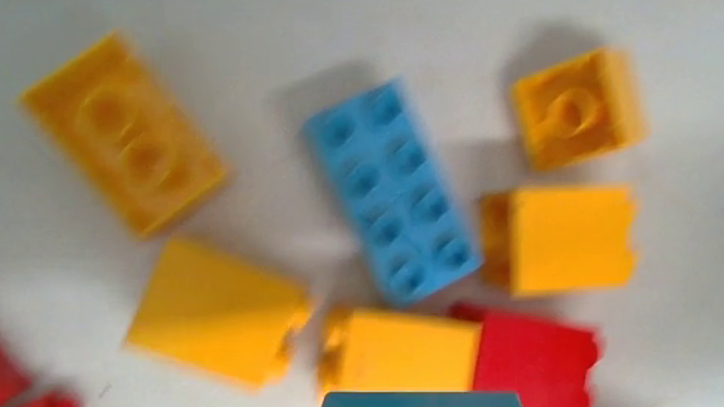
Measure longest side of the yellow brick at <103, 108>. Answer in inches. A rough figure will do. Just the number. 2
